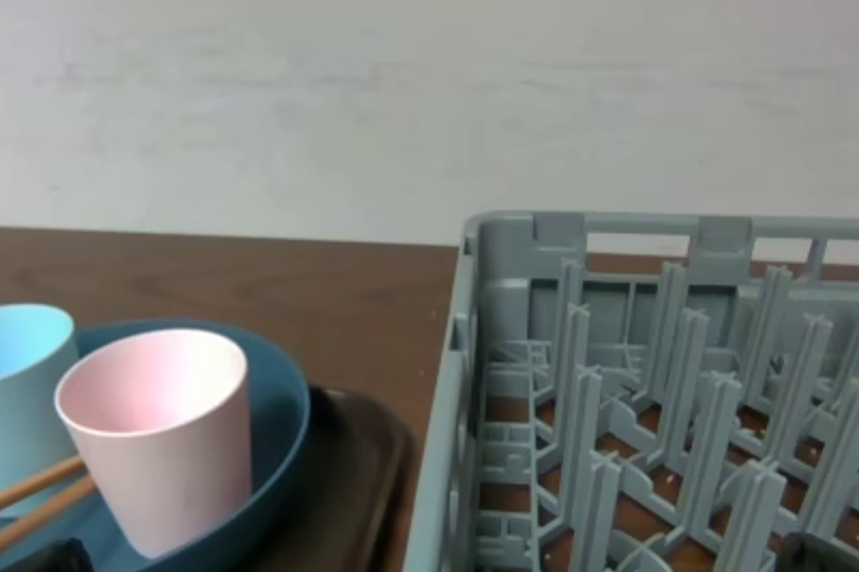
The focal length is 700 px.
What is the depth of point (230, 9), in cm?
54.1
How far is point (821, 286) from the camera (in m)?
0.399
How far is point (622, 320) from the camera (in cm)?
41.9
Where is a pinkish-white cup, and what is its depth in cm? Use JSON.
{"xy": [151, 399], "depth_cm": 31.5}
